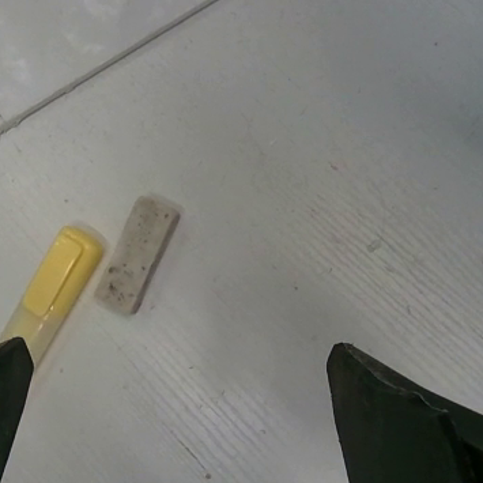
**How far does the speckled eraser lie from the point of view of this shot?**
The camera is 250 millimeters from the speckled eraser.

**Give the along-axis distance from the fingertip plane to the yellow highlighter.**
88 millimeters or so.

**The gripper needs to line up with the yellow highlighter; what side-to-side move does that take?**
Around 58 millimeters to the left.

